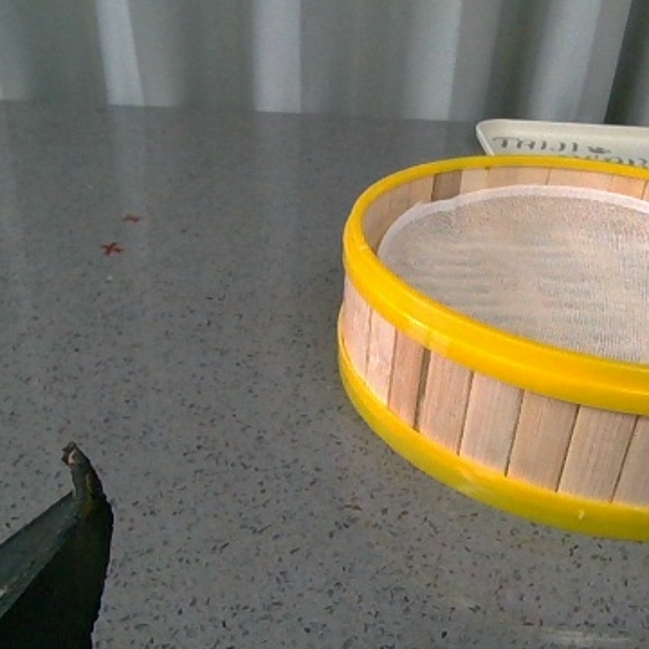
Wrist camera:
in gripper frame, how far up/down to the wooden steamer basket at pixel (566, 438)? In gripper coordinates, the vertical correction needed to align with the wooden steamer basket at pixel (566, 438) is 65 millimetres down.
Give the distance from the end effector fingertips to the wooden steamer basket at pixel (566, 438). The distance from the fingertips to the wooden steamer basket is 137 millimetres.
